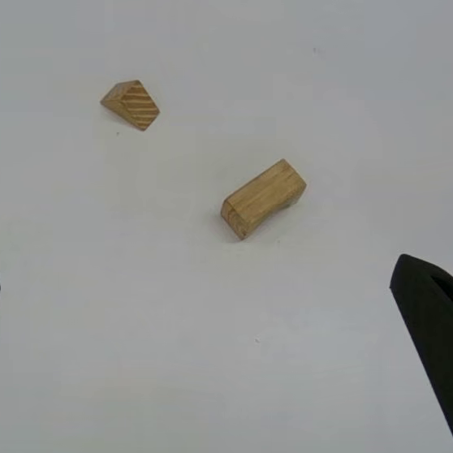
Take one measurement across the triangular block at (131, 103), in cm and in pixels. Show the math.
Actual size ≈ 4.5 cm
Edges: (114, 86), (151, 123)
Apparent size = √((151 - 114)² + (123 - 86)²) = 52 px
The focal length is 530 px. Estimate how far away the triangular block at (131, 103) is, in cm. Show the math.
Distance from the camera = focal length × actual size / apparent size = 530 × 4.5 / 52 = 45.9 cm
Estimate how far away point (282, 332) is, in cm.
40.5
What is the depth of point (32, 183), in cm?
43.2
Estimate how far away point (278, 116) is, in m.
0.456
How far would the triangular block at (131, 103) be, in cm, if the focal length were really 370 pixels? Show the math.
Distance from the camera = focal length × actual size / apparent size = 370 × 4.5 / 52 = 32.0 cm
